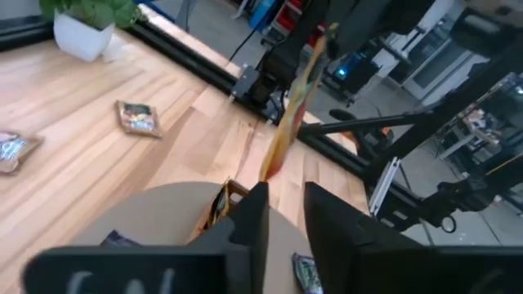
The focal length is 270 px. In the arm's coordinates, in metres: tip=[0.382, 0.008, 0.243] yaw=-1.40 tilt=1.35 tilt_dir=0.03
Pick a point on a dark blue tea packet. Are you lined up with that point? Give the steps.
Dark blue tea packet: pixel (115, 240)
Going straight down, the gripper lands: below the picture
Offset right in the picture ≈ -0.060 m
Offset up in the picture ≈ 0.101 m
Picture right, in the arm's axes = (cos(yaw), sin(yaw)) = (cos(-1.40), sin(-1.40)) = (0.170, -0.985)
Picture up, in the arm's axes = (-sin(yaw), cos(yaw)) = (0.985, 0.170)
Move = offset right × picture right + offset up × picture up = -0.060 × (0.170, -0.985) + 0.101 × (0.985, 0.170) = (0.089, 0.076) m
Goal = tip + move = (0.382, 0.008) + (0.089, 0.076) = (0.471, 0.084) m
Distance to move = √(0.089² + 0.076²) = 0.117 m
Lined up (within 0.02 m)? 0.117 ≥ 0.02, so no
